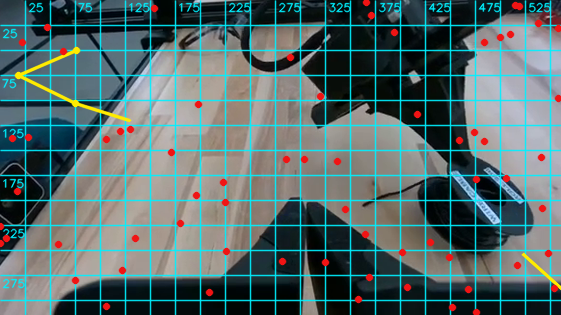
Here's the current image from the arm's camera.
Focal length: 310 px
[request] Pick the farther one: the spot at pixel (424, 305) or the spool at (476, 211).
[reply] spool at (476, 211)
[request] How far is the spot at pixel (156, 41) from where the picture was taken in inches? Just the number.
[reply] 21.4
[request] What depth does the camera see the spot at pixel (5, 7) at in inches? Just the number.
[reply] 124.8
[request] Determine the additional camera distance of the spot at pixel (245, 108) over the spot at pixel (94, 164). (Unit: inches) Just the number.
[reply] 2.2
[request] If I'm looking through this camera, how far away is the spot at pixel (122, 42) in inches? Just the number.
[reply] 92.4
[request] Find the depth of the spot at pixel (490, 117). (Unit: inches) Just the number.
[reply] 13.6
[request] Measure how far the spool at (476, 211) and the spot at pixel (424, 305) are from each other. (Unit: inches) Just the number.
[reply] 8.1
